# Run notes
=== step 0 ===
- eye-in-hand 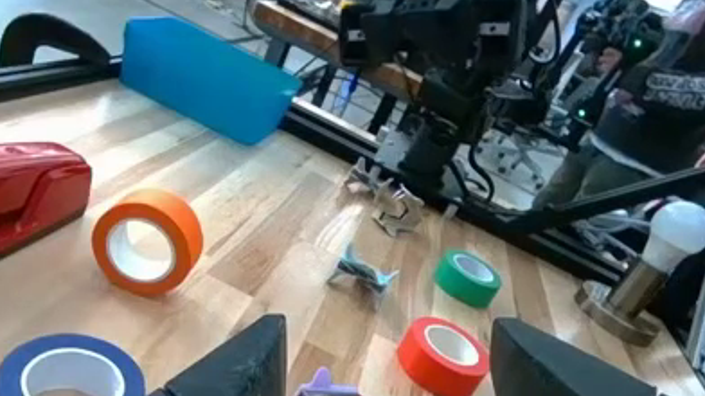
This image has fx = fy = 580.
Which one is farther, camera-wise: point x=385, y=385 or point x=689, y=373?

point x=689, y=373

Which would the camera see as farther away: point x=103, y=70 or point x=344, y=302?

point x=103, y=70

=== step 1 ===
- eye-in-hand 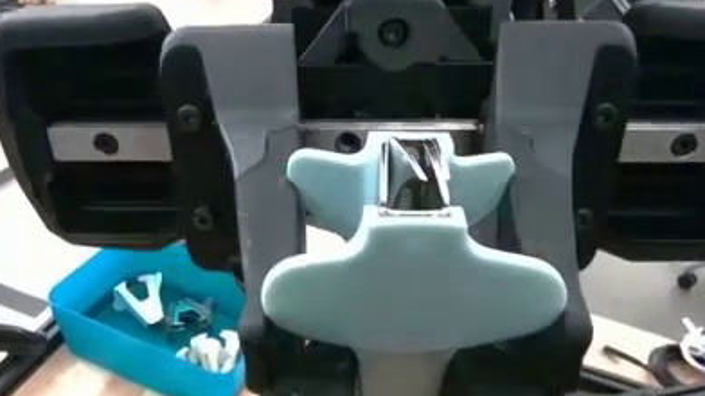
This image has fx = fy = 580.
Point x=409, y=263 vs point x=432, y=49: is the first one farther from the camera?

no

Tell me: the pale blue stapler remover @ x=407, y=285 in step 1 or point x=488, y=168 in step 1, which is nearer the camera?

the pale blue stapler remover @ x=407, y=285 in step 1

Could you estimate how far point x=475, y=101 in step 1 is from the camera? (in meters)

0.148 m

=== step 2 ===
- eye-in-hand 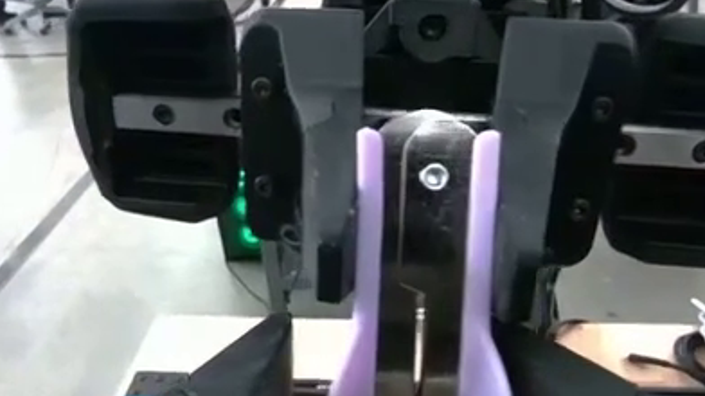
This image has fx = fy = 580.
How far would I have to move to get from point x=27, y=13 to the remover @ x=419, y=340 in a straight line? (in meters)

5.446 m

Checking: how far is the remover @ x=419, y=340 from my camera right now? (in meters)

0.094 m

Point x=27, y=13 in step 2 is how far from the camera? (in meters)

4.657 m

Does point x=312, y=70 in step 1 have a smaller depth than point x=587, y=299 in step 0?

yes

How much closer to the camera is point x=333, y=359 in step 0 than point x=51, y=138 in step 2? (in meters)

2.889 m

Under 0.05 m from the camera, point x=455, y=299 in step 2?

no

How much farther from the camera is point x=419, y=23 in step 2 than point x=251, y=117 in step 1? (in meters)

0.045 m

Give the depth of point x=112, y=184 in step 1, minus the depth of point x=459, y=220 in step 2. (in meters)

0.066 m

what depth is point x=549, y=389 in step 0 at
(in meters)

0.081 m

